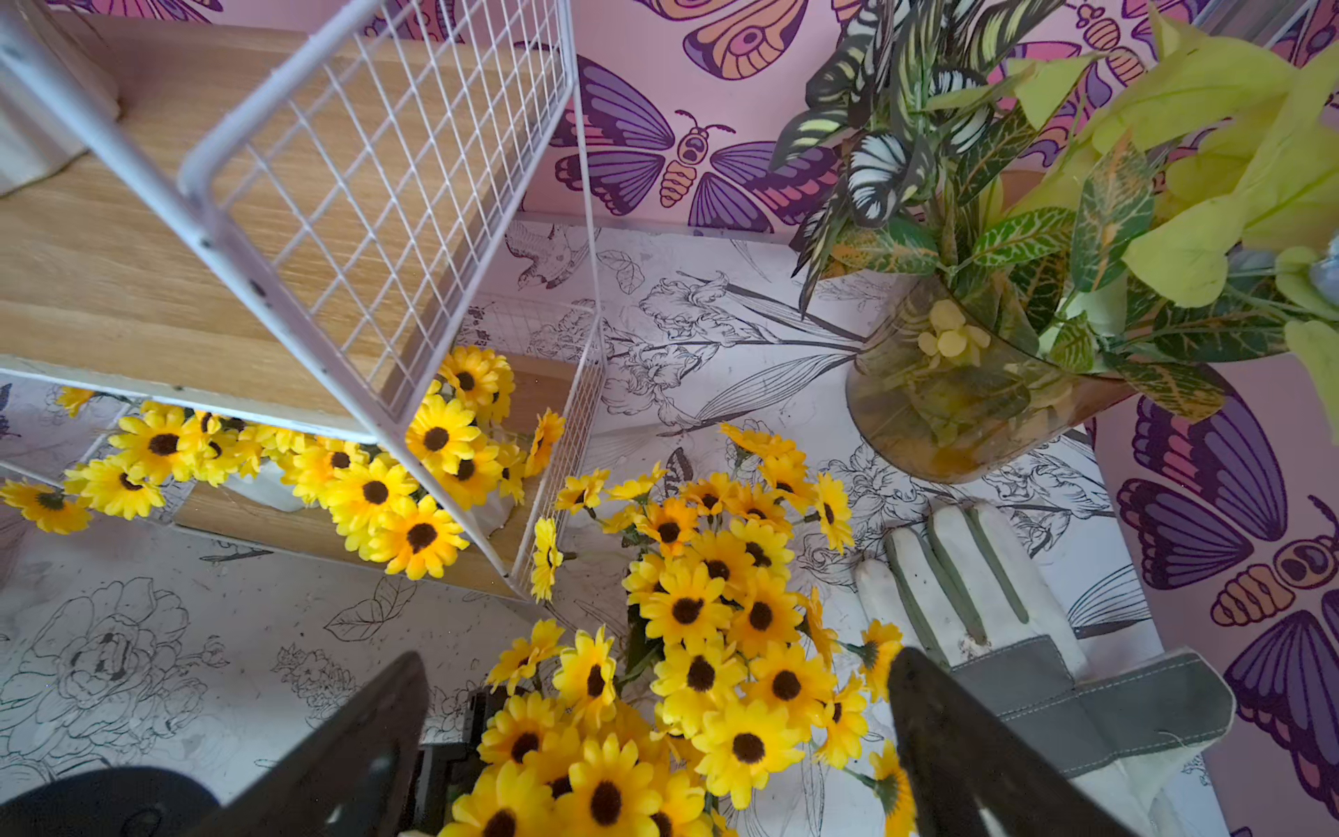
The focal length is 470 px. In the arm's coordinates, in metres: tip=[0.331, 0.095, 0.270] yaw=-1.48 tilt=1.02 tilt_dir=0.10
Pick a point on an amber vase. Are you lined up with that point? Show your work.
Amber vase: at (959, 408)
Where the gripper would land if lowered straight down: (663, 702)
Error right in the image ≈ 0.204 m
Error up in the image ≈ 0.168 m
Image right, in the arm's axes = (cos(yaw), sin(yaw)) = (cos(-1.48), sin(-1.48)) = (0.091, -0.996)
Image up, in the arm's axes = (-sin(yaw), cos(yaw)) = (0.996, 0.091)
Move = error right · image right + error up · image up = 0.204 · (0.091, -0.996) + 0.168 · (0.996, 0.091) = (0.186, -0.188) m
Goal = tip + move = (0.331, 0.095) + (0.186, -0.188) = (0.517, -0.093) m
Length of the move = √(0.186² + (-0.188)²) = 0.264 m
Lined up (within 0.02 m)? 0.264 ≥ 0.02, so no
